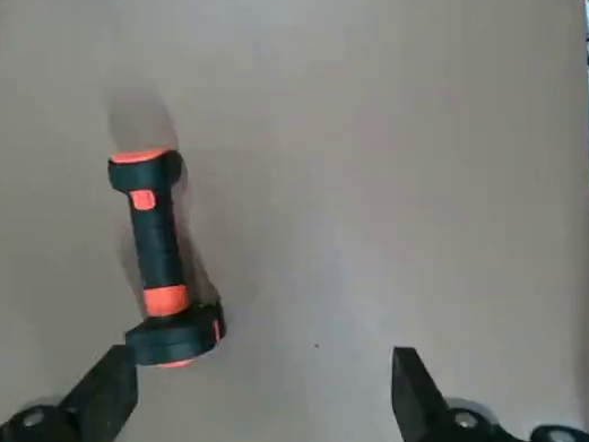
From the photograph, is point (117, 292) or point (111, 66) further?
point (117, 292)

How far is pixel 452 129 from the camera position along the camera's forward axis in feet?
1.29

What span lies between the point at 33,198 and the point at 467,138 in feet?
1.28

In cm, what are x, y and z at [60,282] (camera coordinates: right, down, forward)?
(-21.5, 5.6, 40.0)

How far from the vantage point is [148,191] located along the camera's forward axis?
317 mm

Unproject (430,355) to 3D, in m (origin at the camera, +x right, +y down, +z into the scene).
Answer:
(0.139, 0.138, 0.452)

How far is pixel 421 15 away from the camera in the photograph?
1.198 ft

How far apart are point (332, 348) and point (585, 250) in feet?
0.88

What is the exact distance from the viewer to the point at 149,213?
0.32 meters

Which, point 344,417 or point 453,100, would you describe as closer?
point 453,100

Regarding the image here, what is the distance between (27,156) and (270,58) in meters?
0.22

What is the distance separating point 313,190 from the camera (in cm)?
39.7

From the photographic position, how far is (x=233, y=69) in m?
0.36

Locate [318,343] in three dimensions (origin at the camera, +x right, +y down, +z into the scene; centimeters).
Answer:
(2.3, 12.1, 43.8)

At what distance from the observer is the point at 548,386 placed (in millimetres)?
475

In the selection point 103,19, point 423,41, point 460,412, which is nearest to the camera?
point 460,412

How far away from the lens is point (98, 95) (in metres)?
0.36

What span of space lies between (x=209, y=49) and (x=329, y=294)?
246 mm

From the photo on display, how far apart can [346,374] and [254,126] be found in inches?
10.40

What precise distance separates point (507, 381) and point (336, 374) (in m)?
0.18

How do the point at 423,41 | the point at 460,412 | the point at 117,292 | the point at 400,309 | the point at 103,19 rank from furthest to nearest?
the point at 400,309 > the point at 117,292 > the point at 423,41 > the point at 103,19 > the point at 460,412

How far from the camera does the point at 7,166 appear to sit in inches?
14.55

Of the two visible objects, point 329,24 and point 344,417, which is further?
point 344,417
